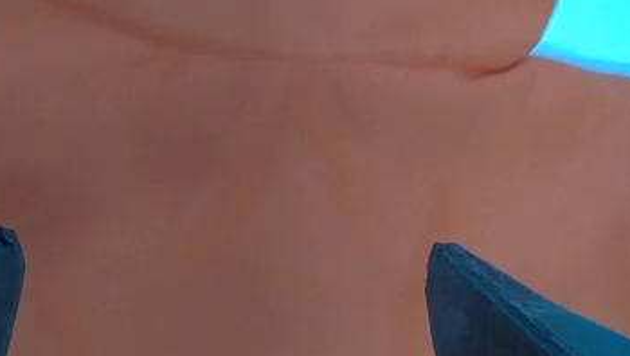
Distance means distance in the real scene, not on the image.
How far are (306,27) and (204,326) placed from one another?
0.095m

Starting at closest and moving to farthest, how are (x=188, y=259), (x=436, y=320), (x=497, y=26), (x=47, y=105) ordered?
(x=436, y=320)
(x=47, y=105)
(x=188, y=259)
(x=497, y=26)

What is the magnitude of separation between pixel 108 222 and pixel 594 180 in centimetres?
17.1

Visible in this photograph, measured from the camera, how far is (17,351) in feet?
0.699

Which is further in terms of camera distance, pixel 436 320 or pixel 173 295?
pixel 173 295

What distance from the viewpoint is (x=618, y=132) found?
0.285 m

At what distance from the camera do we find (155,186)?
22.1 cm

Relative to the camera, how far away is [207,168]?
0.226 m

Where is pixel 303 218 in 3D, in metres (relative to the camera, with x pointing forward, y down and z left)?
(0.241, 0.012, 0.004)

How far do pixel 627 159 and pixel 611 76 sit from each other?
0.031 m

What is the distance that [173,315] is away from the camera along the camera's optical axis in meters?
0.230

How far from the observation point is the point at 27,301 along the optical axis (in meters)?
0.212

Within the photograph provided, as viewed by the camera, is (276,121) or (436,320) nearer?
(436,320)

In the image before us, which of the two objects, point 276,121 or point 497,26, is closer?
point 276,121

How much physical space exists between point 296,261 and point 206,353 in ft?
0.129

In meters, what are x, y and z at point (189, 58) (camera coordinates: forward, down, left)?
(0.219, -0.034, 0.036)

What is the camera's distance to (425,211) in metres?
0.258

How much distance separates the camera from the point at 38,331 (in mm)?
215

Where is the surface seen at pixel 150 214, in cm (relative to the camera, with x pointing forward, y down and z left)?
(22.2, 1.1, 4.8)

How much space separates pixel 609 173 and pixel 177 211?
0.515 ft

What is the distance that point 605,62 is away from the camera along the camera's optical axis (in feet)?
0.914

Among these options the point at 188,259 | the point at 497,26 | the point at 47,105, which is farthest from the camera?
the point at 497,26
